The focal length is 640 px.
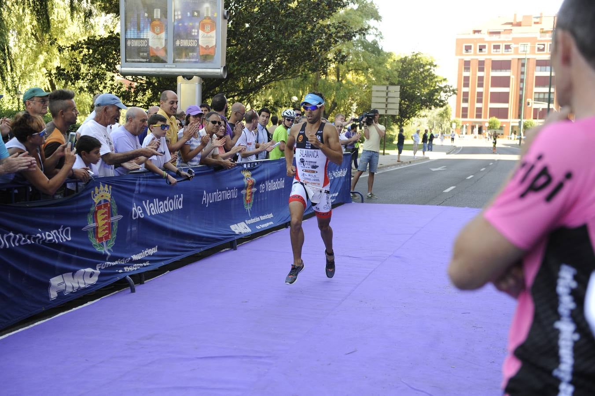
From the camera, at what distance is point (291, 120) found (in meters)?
13.0

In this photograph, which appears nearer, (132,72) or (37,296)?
(37,296)

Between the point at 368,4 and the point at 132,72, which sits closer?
the point at 132,72

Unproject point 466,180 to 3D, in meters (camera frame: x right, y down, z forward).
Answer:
(6.15, -0.65, 23.36)

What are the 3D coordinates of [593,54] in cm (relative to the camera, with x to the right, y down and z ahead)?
(60, -29, 131)

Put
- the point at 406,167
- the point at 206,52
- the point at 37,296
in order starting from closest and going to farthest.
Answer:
the point at 37,296
the point at 206,52
the point at 406,167

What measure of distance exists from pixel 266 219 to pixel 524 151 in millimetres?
9262

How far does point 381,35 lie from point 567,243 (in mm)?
41960

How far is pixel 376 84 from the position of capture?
4338 centimetres

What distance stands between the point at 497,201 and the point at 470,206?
46.9ft

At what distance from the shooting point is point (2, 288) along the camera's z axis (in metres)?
5.12

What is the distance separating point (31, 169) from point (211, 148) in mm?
3794

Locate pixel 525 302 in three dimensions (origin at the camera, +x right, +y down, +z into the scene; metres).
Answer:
(0.53, 0.24, 1.49)

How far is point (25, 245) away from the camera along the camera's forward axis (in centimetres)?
536

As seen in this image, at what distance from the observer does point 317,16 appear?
68.5 ft

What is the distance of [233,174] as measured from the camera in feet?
31.0

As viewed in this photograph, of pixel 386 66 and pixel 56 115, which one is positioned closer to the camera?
pixel 56 115

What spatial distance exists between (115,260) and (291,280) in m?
1.86

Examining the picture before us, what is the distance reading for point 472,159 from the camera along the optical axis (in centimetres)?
4225

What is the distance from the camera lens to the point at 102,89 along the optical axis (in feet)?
69.3

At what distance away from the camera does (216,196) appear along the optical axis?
8953mm

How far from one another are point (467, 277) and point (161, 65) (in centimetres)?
1495

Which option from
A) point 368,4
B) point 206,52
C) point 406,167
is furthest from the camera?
point 368,4
